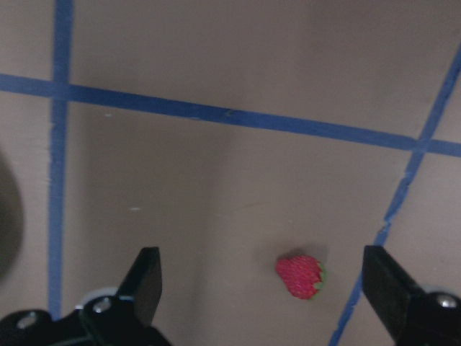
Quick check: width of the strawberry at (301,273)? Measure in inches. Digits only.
1.3
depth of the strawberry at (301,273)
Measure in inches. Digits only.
10.3
